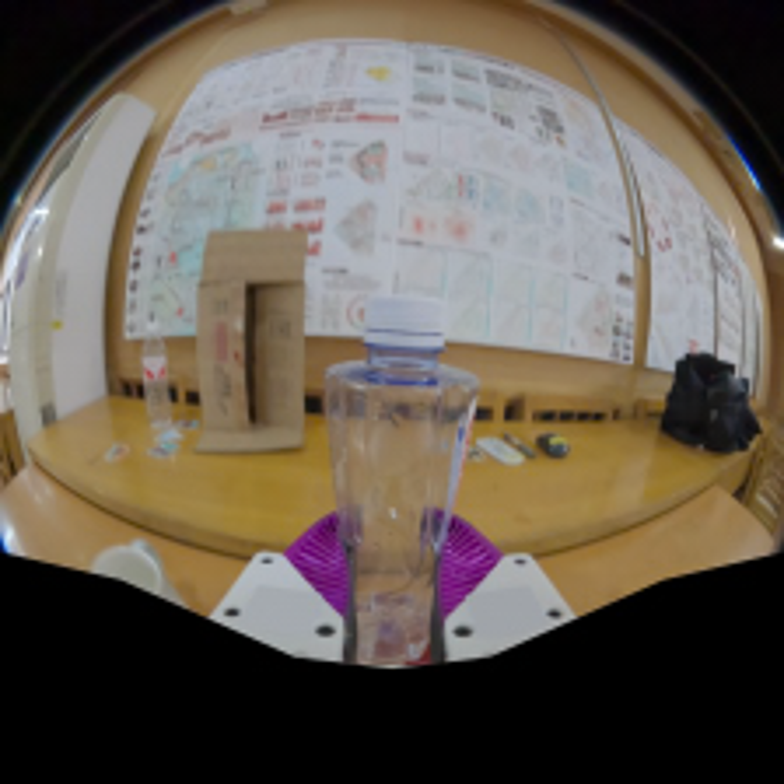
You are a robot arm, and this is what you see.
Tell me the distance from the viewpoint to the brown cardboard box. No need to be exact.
56 cm.
